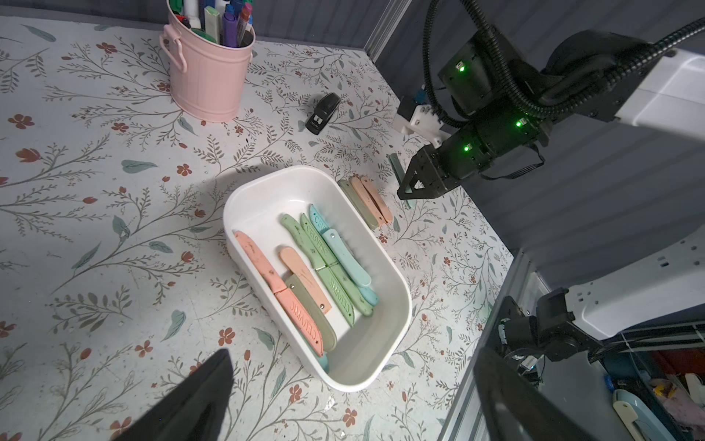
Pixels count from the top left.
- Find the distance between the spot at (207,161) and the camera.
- Approx. 13.3 in
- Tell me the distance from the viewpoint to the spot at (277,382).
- Approx. 10.6 in
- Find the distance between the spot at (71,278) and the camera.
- Approx. 8.8 in
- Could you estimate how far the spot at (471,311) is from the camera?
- Approx. 19.1 in
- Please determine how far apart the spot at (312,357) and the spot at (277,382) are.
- Approx. 2.7 in
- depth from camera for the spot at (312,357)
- Approx. 9.4 in
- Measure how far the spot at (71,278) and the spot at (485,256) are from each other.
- Approx. 27.1 in
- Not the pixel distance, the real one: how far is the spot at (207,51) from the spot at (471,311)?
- Approx. 22.5 in
